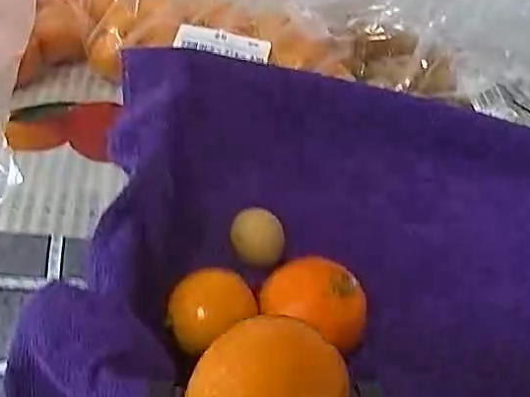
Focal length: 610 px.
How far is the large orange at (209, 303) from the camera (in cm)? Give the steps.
Physical span ≈ 3.2 cm
Endpoints: (171, 331), (242, 280)
Apparent span = √((242 − 171)² + (331 − 280)²) = 87 px
Distance = focal length × physical span / apparent span = 610 × 3.2 / 87 = 22.4 cm
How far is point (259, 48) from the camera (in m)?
0.34
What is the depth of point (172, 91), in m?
0.29
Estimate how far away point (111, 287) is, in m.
0.20
